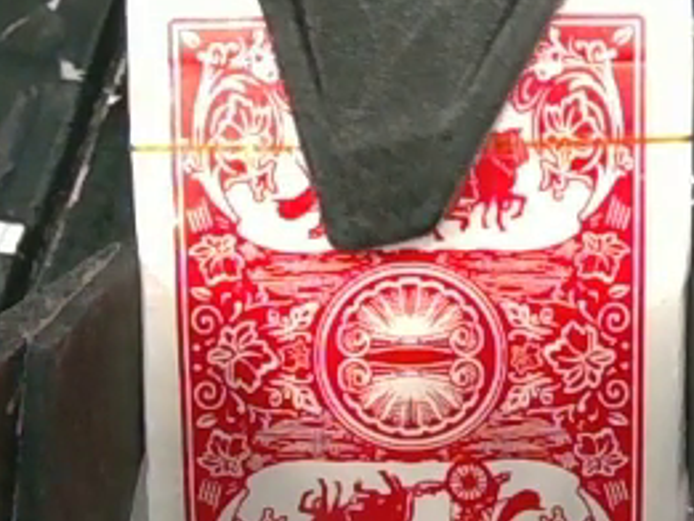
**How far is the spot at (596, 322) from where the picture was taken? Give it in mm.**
About 133 mm from the camera.

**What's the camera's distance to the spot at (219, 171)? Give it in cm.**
Roughly 13.8 cm.

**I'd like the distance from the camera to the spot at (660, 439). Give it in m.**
0.101 m, roughly.

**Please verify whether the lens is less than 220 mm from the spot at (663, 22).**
Yep

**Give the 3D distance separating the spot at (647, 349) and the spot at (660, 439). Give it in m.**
My estimate is 0.009 m.

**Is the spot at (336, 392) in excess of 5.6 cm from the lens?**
Yep

